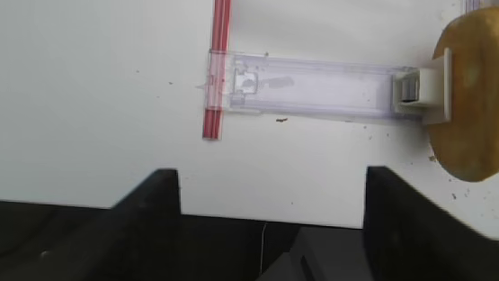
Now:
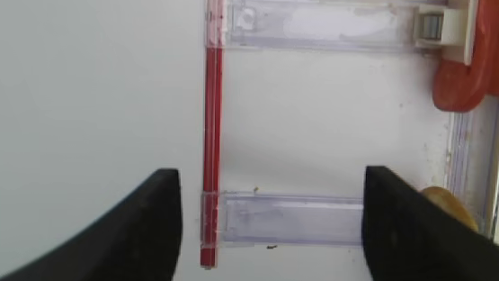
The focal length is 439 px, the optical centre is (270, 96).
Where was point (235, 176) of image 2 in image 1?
[244, 36]
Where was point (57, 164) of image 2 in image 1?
[61, 19]
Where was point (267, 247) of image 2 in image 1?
[277, 119]
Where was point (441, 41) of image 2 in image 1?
out of view
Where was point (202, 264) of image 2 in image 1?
[205, 136]
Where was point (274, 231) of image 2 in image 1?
[285, 101]
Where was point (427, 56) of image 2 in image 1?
out of view
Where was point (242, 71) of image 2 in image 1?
out of view
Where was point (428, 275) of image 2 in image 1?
on the gripper
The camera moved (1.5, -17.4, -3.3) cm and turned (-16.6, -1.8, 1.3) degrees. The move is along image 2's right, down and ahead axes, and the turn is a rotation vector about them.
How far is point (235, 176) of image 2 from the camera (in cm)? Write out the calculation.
Match in image 1: (244, 36)
Lens distortion: small
Without the rotation = (244, 36) rotated by (16.6, 1.8, -1.3) degrees = (253, -102)
Parallax in y = -102 - 176 = -278 px
Pixels from centre = -102 - 96 = -198 px
Depth = (focal length * move down - pixels from centre * move ahead) / parallax = (439 * (-17.4) - (-198) * (-3.3)) / (-278) = (-7638.6 - 653.4) / (-278) = -8292 / (-278) = 29.8 cm
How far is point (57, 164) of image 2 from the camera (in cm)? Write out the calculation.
Match in image 1: (61, 19)
Lens distortion: small
Without the rotation = (61, 19) rotated by (16.6, 1.8, -1.3) degrees = (55, -116)
Parallax in y = -116 - 164 = -280 px
Pixels from centre = -116 - 96 = -212 px
Depth = (focal length * move down - pixels from centre * move ahead) / parallax = (439 * (-17.4) - (-212) * (-3.3)) / (-280) = (-7638.6 - 699.6) / (-280) = -8338.2 / (-280) = 29.8 cm
